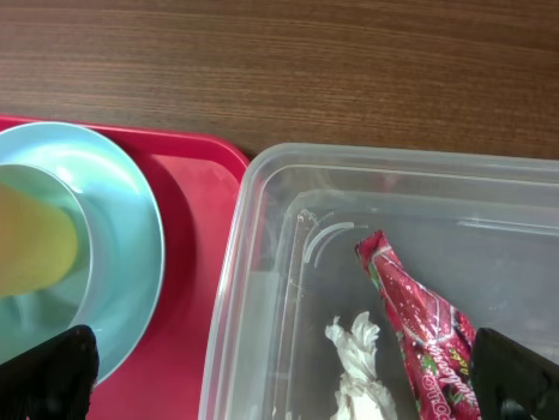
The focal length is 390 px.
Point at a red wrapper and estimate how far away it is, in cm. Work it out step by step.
Location: (434, 329)
Edge pixels: (397, 337), (461, 313)
Apparent span = √((461 - 397)² + (337 - 313)²) = 68 px
True span ≈ 3.8 cm
Depth = focal length × true span / apparent span = 390 × 3.8 / 68 = 21.8 cm
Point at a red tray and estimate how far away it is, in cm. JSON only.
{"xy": [192, 163], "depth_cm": 26.6}
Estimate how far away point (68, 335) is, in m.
0.084
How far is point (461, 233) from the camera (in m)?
0.234
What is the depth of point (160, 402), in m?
0.245
